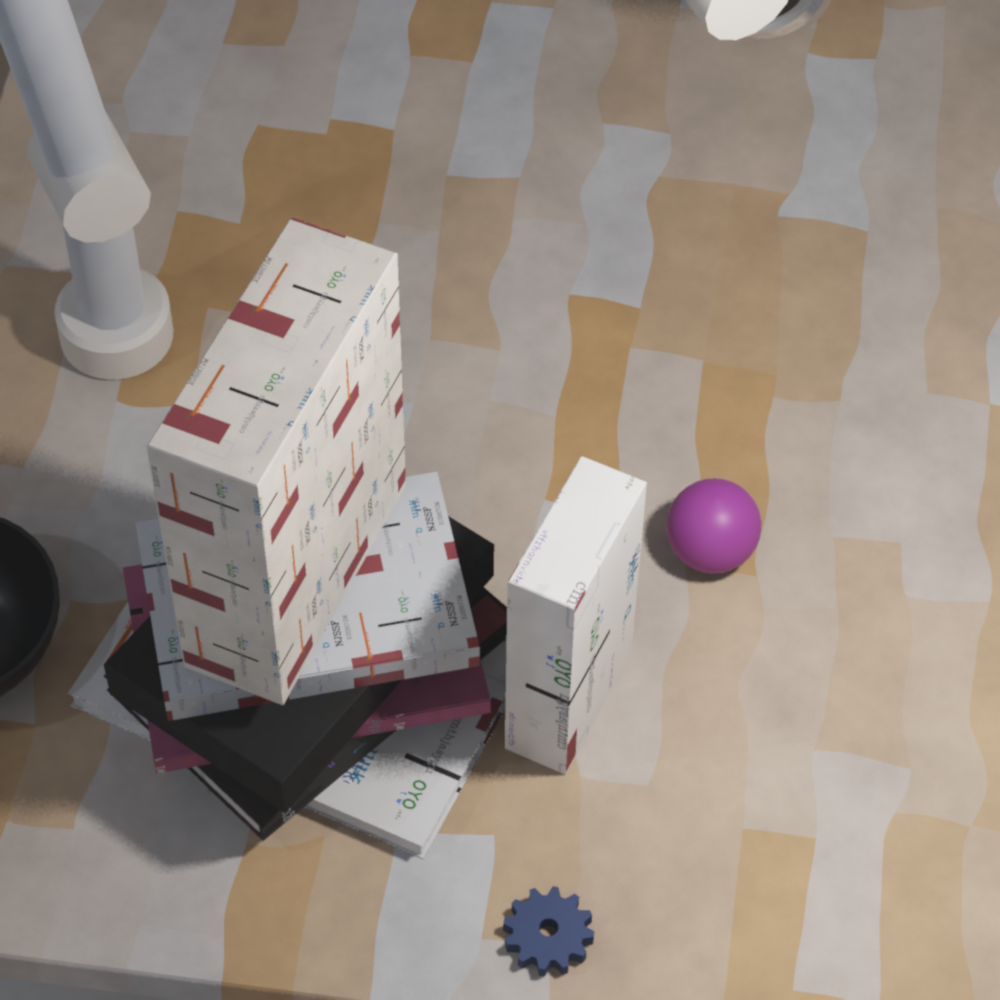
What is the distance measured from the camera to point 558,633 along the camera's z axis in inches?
56.65

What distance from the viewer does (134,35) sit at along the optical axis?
1887mm

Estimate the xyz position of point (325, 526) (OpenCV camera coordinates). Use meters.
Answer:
(-0.091, 0.014, 1.424)

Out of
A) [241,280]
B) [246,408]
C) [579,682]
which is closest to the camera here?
[246,408]

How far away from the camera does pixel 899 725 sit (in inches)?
62.18

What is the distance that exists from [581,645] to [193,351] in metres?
0.40

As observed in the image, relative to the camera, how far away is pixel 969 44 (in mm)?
1888

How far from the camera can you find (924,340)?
174.0 centimetres

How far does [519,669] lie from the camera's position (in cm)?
148.8

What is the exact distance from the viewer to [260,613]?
4.572 ft

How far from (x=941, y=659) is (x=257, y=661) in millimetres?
424

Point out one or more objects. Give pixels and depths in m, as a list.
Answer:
- box [572,613]: 1.417 m

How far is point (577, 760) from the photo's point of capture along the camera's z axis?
1565mm

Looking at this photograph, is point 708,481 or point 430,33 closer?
point 708,481

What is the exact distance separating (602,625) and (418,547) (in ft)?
0.38

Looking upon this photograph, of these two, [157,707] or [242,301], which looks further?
[157,707]

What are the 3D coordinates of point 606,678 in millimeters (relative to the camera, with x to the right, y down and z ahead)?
(61, 103, 1562)

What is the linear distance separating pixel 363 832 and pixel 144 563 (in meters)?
0.20
